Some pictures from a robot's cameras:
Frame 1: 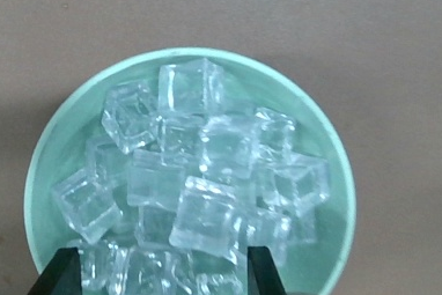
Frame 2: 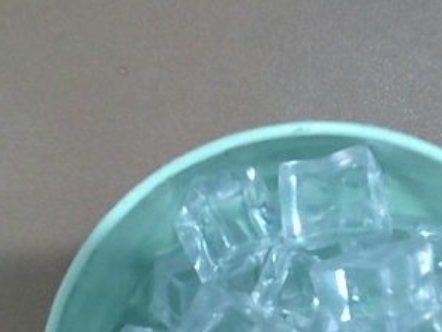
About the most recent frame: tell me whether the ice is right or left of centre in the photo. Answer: right
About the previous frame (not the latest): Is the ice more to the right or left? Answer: left
